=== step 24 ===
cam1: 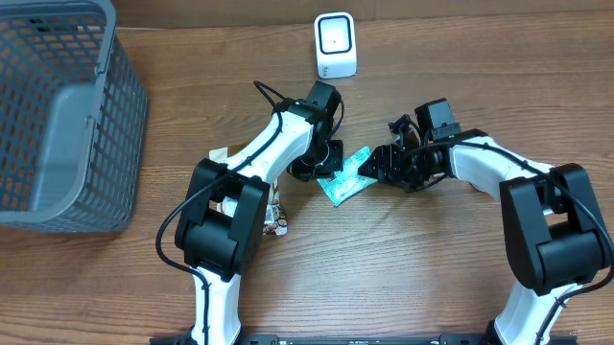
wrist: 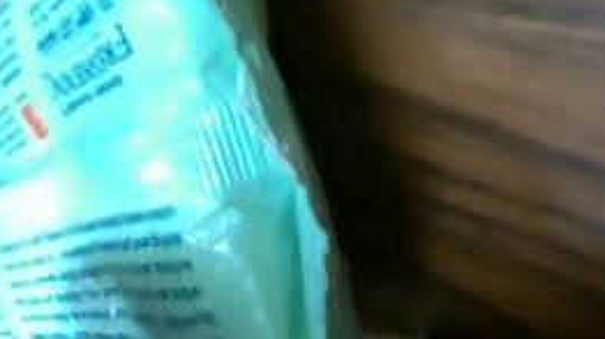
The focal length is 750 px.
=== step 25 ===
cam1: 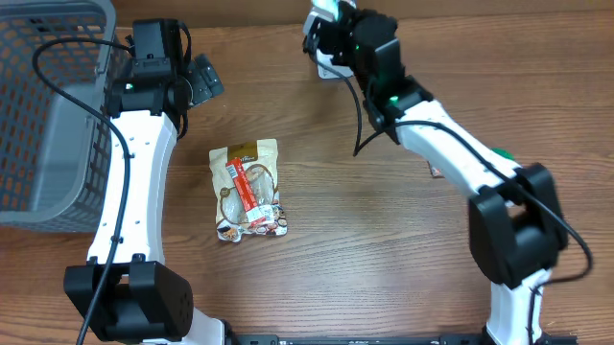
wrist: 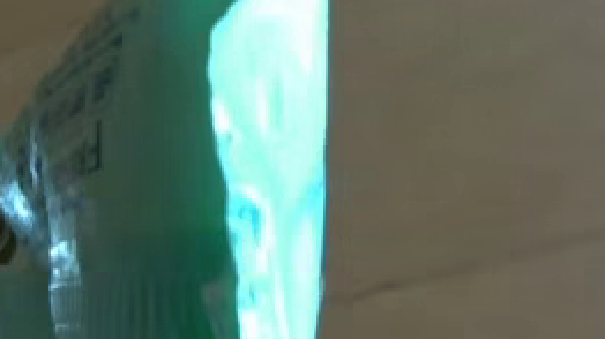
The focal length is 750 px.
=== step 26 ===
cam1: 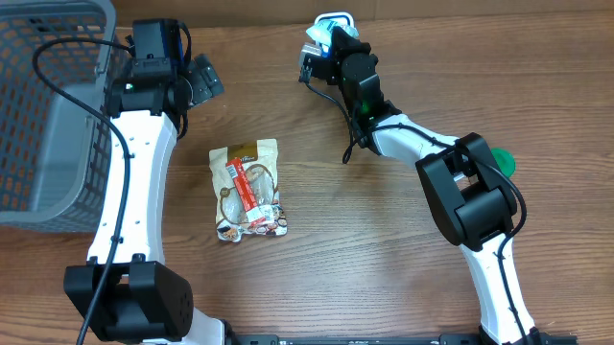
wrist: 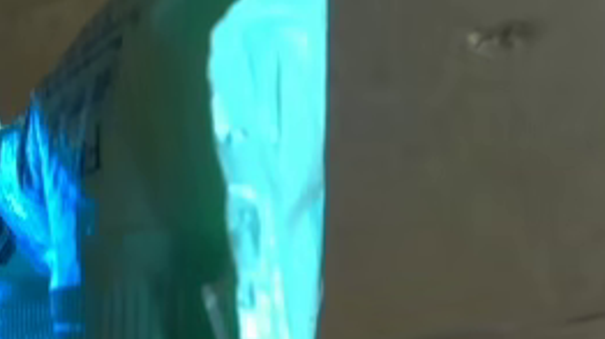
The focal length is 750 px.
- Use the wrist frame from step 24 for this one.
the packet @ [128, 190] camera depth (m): 0.094
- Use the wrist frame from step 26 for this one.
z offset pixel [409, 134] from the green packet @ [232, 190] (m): 0.181
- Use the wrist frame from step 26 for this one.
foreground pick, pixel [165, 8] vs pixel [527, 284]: pixel [165, 8]
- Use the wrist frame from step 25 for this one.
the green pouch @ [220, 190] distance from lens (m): 0.062
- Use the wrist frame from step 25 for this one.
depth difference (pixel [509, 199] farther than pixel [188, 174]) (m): 0.217
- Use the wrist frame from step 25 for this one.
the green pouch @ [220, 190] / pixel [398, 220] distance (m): 0.230
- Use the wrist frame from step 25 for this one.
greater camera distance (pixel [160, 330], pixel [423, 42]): pixel [423, 42]
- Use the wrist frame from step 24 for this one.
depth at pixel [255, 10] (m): 0.082
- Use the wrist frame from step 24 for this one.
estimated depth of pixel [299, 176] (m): 0.082
